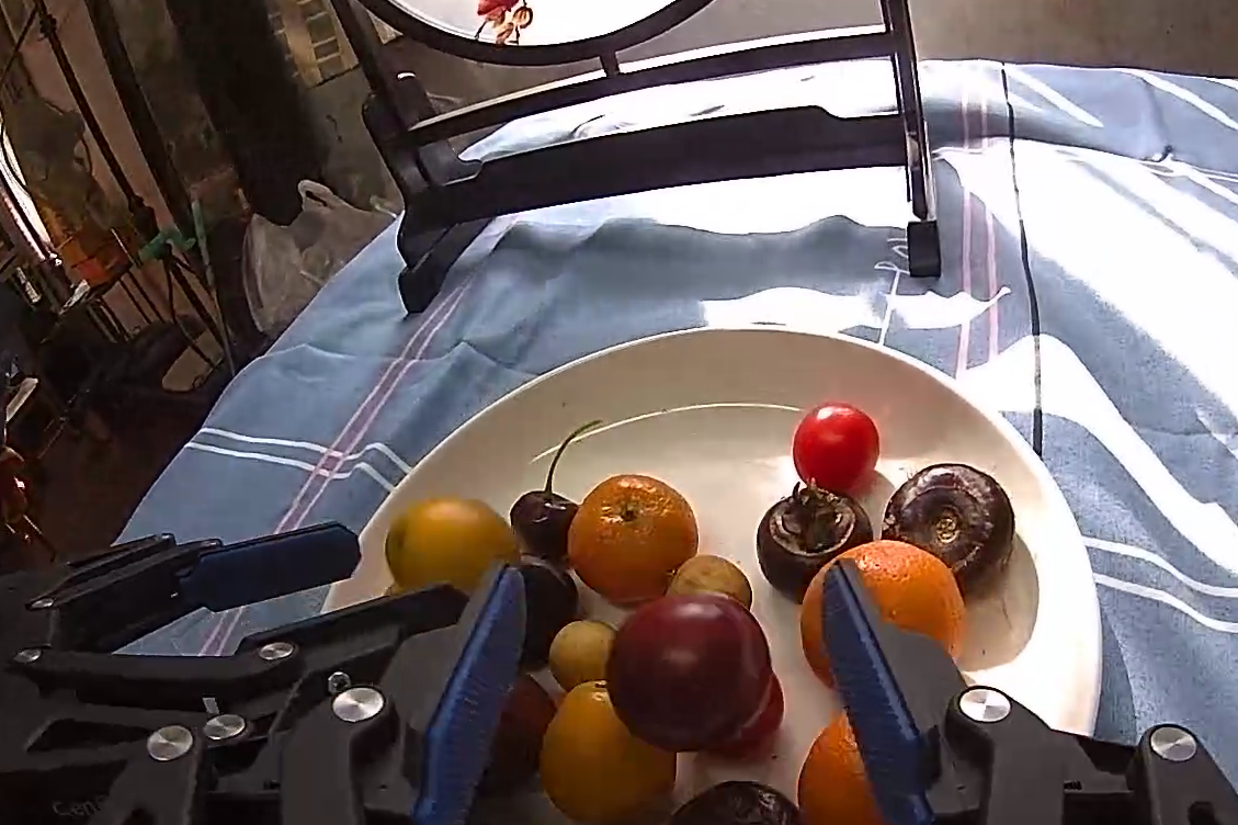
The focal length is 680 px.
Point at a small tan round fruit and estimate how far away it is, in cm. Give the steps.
Location: (704, 575)
Endpoints: (676, 572), (750, 585)
Size in the image = sqrt((750 - 676)**2 + (585 - 572)**2) = 75 px
Real size ~ 2.3 cm
Depth = focal length * real size / size in the image = 680 * 2.3 / 75 = 20.9 cm
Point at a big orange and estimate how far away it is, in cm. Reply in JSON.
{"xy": [918, 595], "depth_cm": 15.7}
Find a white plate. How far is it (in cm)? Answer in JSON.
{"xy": [699, 411], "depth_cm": 27.1}
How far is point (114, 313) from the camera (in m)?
2.329
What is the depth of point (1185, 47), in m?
0.681
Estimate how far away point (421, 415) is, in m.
0.330
